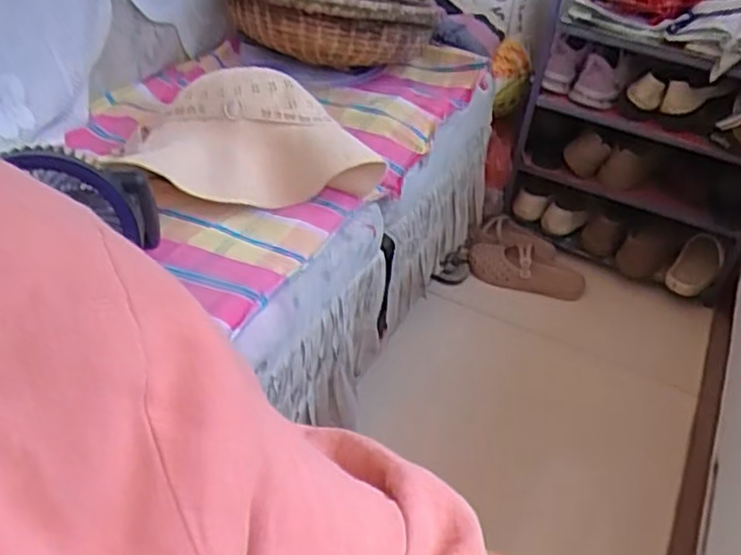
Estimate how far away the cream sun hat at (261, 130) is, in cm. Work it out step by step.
Edges: (104, 158), (372, 193)
True size ≈ 35.3 cm
Size in pixels = sqrt((372 - 104)^2 + (193 - 158)^2) = 270 px
Focal length ≈ 710 px
Depth = focal length * true size / size in pixels = 710 * 35.3 / 270 = 92.8 cm
